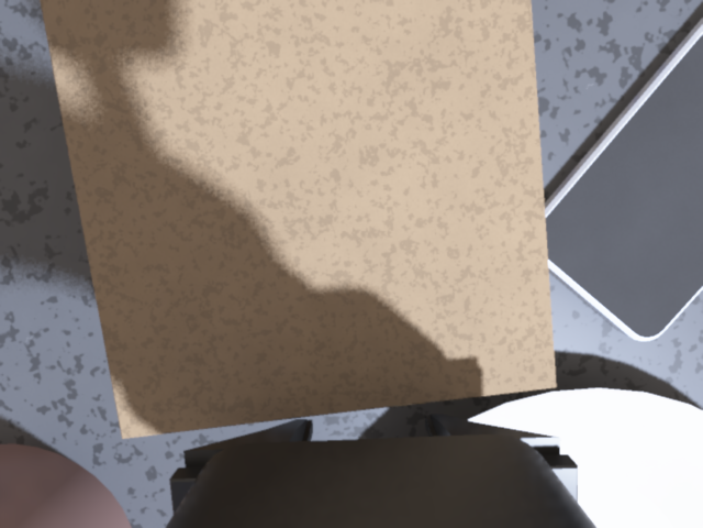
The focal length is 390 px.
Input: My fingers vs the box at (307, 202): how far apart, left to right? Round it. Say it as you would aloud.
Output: left by two centimetres
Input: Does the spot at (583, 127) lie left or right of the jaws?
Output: right
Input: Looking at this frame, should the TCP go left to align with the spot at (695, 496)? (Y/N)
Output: N
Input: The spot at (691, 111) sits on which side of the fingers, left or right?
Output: right
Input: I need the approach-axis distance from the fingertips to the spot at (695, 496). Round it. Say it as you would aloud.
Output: two centimetres
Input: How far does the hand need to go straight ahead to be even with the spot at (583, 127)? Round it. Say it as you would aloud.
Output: three centimetres
